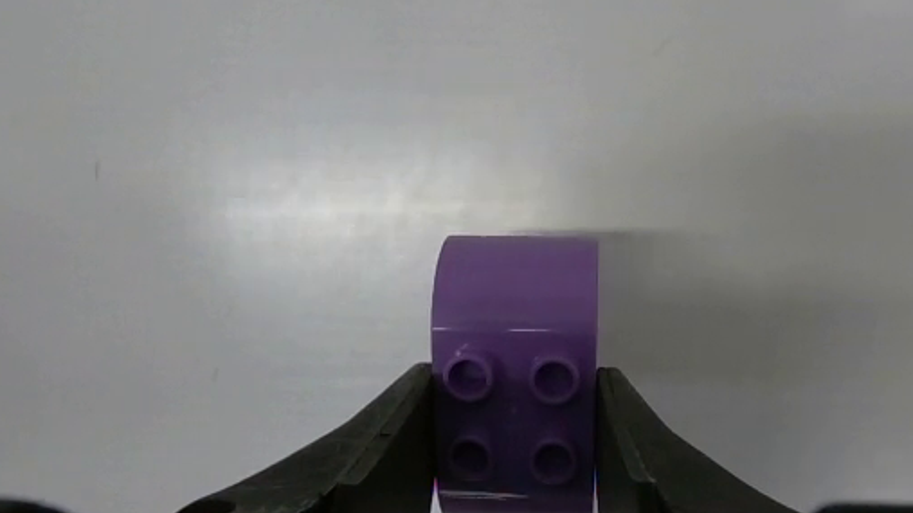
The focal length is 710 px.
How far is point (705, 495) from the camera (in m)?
0.081
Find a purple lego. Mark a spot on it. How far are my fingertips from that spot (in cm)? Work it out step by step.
Where the fingertips would meet: at (515, 384), depth: about 14.9 cm
Purple lego: at (517, 297), depth: about 13.0 cm
Forward = object depth - fingertip depth = 13.0 - 14.9 = -1.9 cm
Right of the fingertips: about 0.1 cm
Down from the fingertips: about -1.8 cm
Distance = sqrt(forward^2 + right^2 + down^2) = sqrt((-1.9)^2 + 0.1^2 + (-1.8)^2) = 2.6 cm
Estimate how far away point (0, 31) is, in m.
0.193
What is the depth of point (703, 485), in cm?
8.5
